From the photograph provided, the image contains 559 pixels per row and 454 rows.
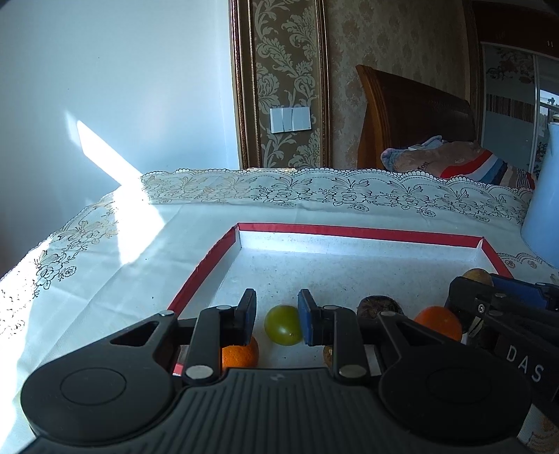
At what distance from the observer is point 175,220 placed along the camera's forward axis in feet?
1.332

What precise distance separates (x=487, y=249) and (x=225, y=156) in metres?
0.819

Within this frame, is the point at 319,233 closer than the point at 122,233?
Yes

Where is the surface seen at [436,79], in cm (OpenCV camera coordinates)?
(120.3, -114.4, 143.5)

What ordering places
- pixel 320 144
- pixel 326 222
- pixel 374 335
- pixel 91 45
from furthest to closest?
1. pixel 320 144
2. pixel 91 45
3. pixel 326 222
4. pixel 374 335

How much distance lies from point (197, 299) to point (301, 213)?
22.0cm

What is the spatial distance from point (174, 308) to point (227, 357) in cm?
6.8

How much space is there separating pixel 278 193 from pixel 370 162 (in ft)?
2.783

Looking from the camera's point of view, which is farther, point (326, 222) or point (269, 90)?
point (269, 90)

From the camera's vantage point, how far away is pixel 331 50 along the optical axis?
0.910 meters

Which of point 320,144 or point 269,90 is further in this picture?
point 320,144

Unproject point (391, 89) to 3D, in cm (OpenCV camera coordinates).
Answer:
(57.5, -71.2, 107.4)

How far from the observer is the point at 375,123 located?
1.064 m

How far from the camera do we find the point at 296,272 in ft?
0.911

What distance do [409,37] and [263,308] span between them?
1788mm

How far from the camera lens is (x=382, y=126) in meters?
1.052

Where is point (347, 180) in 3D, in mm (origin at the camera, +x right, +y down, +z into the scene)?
(148, -110, 526)

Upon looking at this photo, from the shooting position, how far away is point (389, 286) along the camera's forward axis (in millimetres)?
246

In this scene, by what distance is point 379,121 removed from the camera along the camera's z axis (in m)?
1.045

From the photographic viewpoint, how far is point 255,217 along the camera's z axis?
1.314 ft

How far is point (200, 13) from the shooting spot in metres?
0.607

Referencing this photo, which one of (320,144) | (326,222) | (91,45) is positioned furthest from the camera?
(320,144)

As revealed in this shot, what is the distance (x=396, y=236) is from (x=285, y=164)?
73.2cm
